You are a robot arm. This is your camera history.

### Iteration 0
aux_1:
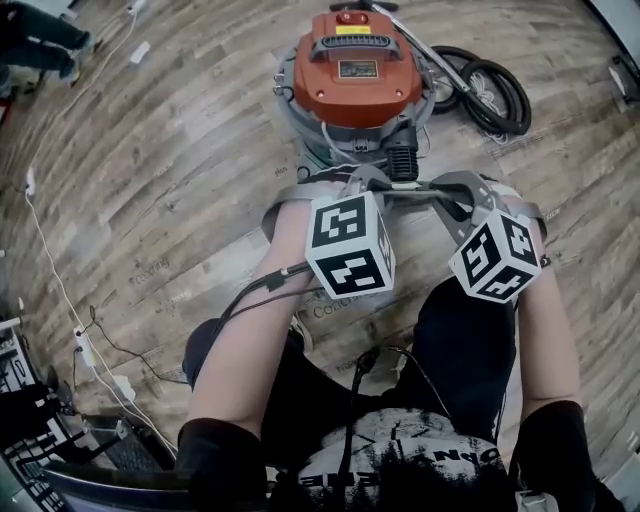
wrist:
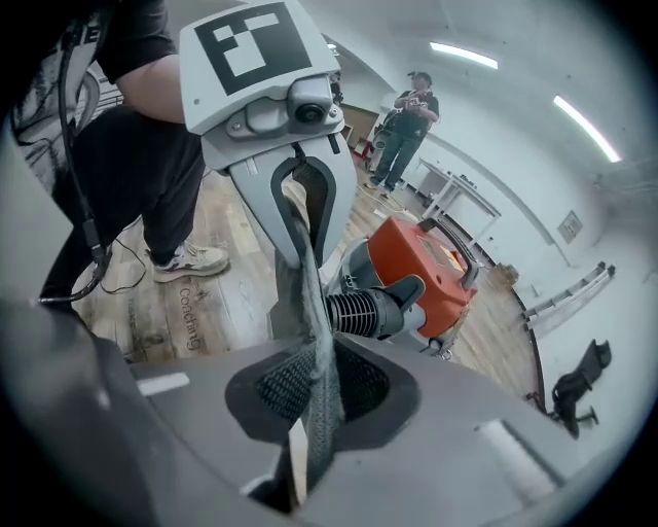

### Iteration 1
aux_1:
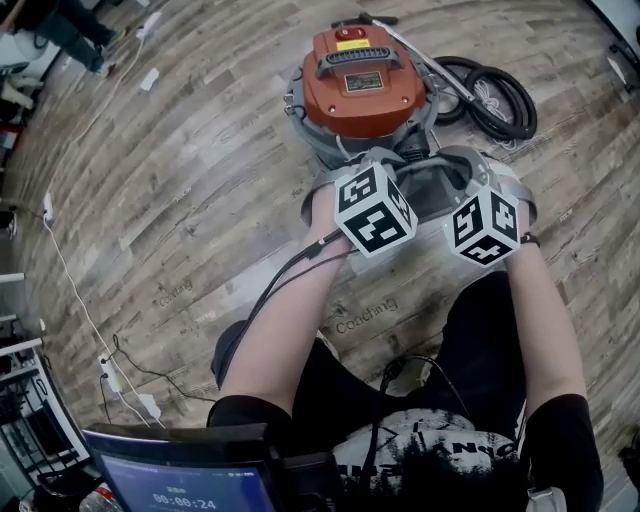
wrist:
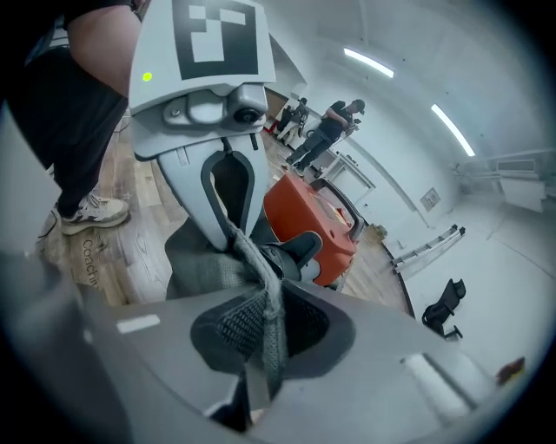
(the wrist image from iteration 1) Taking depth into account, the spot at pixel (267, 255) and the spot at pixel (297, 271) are 0.044 m apart.
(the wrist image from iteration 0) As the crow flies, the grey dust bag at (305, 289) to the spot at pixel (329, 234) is 0.053 m.
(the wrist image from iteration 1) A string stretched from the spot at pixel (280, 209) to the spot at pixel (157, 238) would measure 0.471 m.
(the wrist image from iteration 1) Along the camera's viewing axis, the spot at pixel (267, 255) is 0.141 m out.
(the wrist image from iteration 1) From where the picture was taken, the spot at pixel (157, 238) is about 0.363 m away.
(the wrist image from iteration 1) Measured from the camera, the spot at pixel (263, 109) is 0.077 m away.
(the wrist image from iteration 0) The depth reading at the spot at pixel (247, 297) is 0.482 m.
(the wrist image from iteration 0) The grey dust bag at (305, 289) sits 0.126 m from the camera.
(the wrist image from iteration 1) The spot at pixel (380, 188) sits 3.085 m from the camera.
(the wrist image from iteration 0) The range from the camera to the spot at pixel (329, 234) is 0.137 m.
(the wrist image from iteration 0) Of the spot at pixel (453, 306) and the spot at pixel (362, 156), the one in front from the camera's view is the spot at pixel (453, 306).
